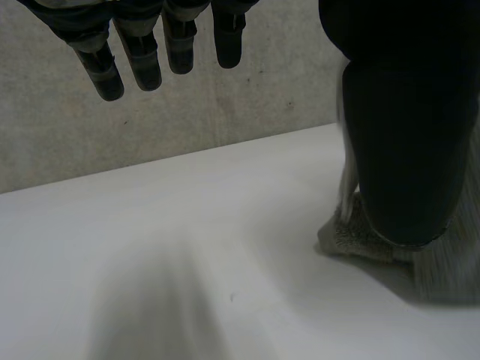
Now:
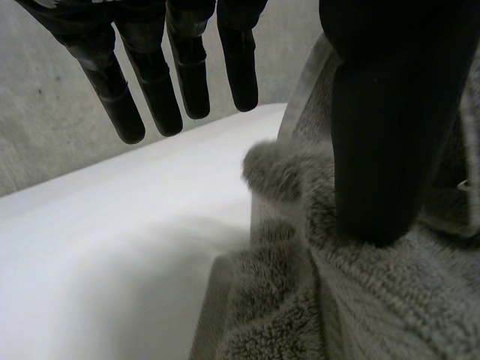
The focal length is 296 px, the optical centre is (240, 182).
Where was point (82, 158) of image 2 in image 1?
[261, 131]
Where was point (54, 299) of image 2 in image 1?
[292, 211]
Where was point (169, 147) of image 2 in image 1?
[327, 134]
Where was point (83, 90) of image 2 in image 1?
[274, 81]
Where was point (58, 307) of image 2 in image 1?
[297, 215]
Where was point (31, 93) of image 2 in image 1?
[244, 80]
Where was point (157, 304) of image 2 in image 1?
hidden
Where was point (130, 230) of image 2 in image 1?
[321, 187]
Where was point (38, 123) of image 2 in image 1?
[242, 102]
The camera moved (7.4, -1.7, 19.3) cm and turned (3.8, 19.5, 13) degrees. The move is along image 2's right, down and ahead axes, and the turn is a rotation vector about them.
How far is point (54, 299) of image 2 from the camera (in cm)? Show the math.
Match in image 1: (292, 211)
Lens distortion: small
With the camera's turn undone = (292, 211) rotated by (-3.8, -19.5, -13) degrees = (199, 230)
Disparity in x = 199 - 54 = 145 px
Pixels from centre = 199 - 240 = -41 px
Depth = (focal length * move right - pixels from centre * move ahead) / disparity = (296 * 7.4 - (-41) * 19.3) / 145 = (2190.4 - (-791.3)) / 145 = 2981.7 / 145 = 20.6 cm
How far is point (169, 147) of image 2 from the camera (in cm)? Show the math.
Match in image 1: (327, 134)
Lens distortion: small
With the camera's turn undone = (327, 134) rotated by (-3.8, -19.5, -13) degrees = (214, 149)
Disparity in x = 214 - 169 = 45 px
Pixels from centre = 214 - 240 = -26 px
Depth = (focal length * move right - pixels from centre * move ahead) / disparity = (296 * 7.4 - (-26) * 19.3) / 45 = (2190.4 - (-501.8)) / 45 = 2692.2 / 45 = 59.8 cm
